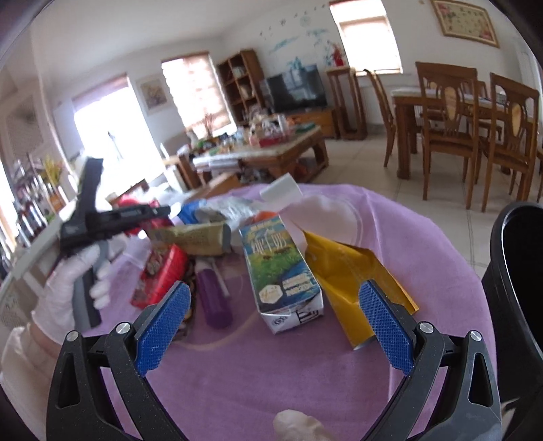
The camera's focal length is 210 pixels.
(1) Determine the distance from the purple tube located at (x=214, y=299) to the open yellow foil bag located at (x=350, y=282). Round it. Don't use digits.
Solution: Four inches
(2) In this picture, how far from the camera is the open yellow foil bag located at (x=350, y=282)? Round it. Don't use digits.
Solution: Six inches
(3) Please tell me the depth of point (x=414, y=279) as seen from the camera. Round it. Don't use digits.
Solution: Six inches
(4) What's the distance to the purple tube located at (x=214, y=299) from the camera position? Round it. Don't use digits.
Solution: Six inches
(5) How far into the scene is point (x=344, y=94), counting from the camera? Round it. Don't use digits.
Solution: Ninety-nine inches
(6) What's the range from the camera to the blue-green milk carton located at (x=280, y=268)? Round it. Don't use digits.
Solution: Six inches
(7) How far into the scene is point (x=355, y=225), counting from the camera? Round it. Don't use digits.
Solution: Nine inches
